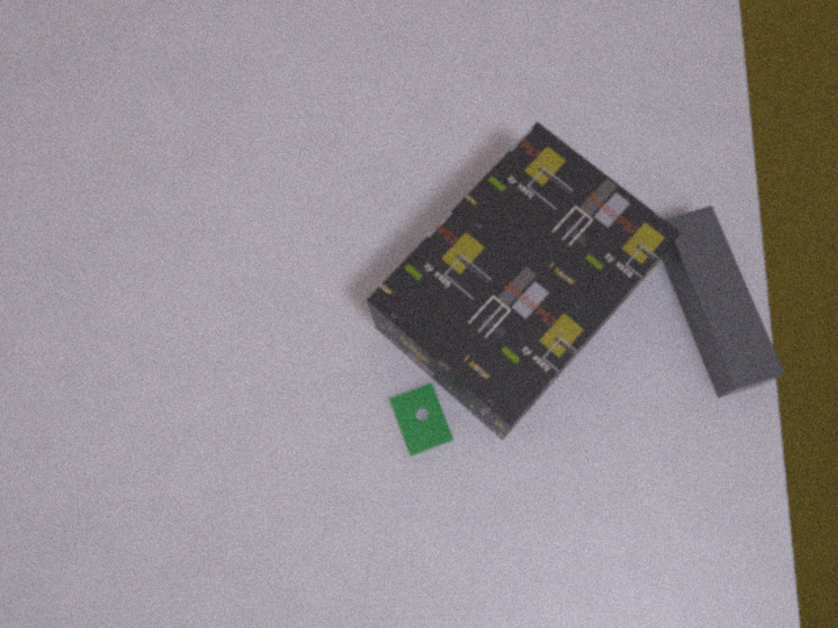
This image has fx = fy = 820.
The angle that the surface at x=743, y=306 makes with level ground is 0 degrees.
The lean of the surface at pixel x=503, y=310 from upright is 90 degrees.
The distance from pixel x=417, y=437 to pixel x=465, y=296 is 168 mm.
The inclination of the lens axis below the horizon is 74 degrees.
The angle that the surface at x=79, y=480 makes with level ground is 0 degrees.
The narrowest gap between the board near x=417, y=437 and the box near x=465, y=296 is 5 mm.
